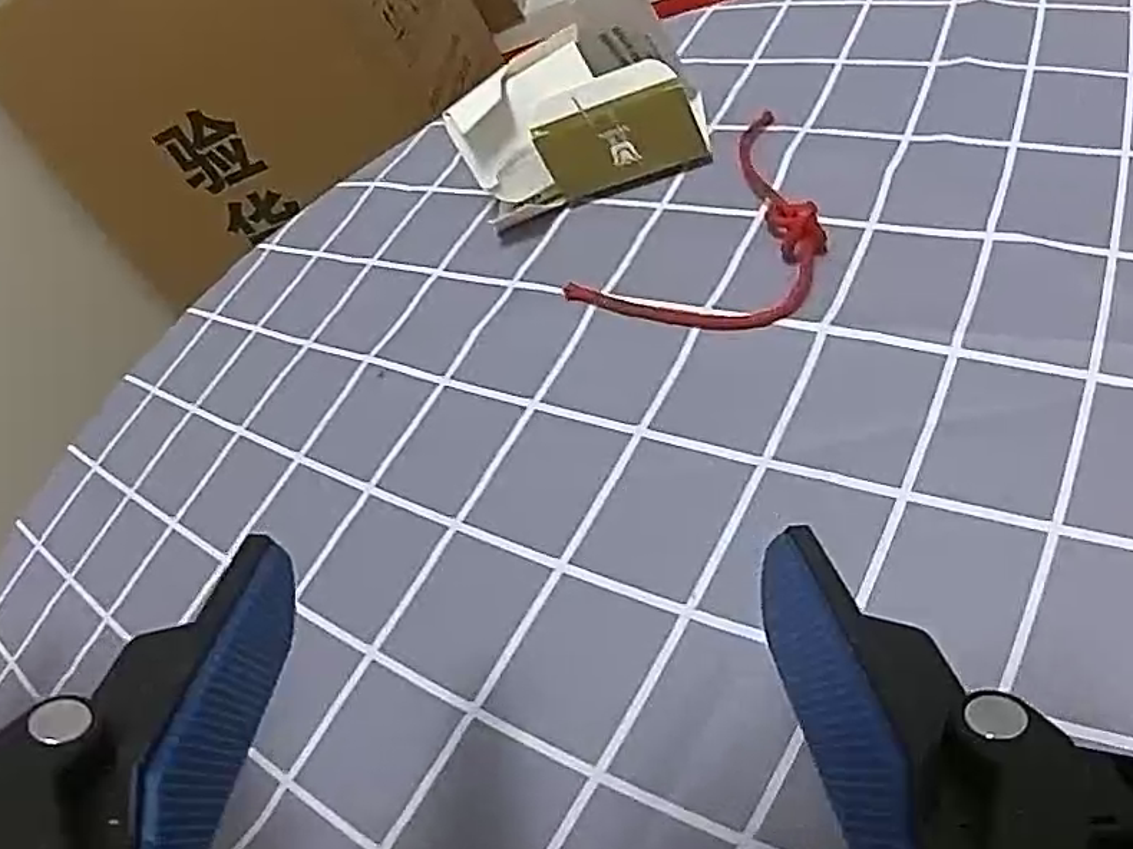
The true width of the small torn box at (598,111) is 5.1 cm.
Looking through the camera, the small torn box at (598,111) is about 25.9 cm away.
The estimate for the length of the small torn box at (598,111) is 7.2 cm.
